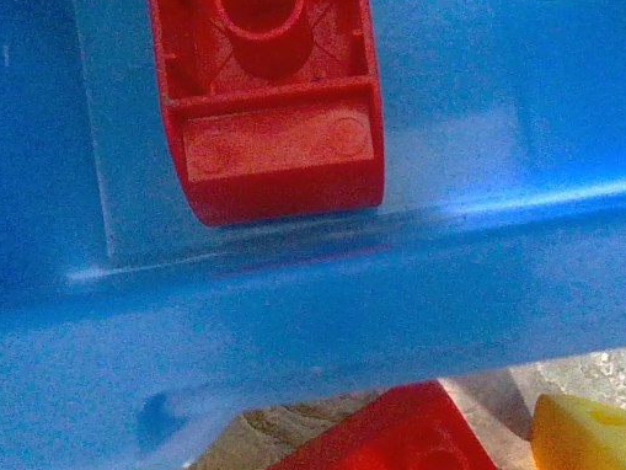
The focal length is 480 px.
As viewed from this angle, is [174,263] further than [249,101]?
Yes

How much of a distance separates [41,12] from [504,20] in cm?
8.7

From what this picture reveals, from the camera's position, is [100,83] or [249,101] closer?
[249,101]

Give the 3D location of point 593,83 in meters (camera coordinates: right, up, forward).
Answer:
(0.053, 0.029, 0.089)

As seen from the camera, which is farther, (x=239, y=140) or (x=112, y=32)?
(x=112, y=32)

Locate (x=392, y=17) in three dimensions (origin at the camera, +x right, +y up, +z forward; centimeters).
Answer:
(1.5, 4.1, 9.2)

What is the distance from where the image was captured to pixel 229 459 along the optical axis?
0.309ft

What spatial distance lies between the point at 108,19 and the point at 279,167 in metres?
0.052

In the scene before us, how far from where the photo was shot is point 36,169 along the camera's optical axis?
3.36 inches

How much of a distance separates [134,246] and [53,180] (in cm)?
1.8

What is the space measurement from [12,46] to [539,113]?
0.315 ft

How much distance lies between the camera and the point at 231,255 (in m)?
0.091

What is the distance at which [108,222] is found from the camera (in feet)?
0.307

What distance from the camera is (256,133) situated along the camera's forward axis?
0.233 ft

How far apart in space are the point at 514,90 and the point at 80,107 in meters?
0.083

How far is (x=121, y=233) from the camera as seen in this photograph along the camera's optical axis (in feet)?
0.307

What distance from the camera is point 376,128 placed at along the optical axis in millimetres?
71

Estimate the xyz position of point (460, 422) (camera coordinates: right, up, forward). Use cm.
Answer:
(2.3, -3.0, 7.5)

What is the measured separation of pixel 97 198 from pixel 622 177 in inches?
3.96

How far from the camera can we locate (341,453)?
0.075 m

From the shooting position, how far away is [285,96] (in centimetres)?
6.9
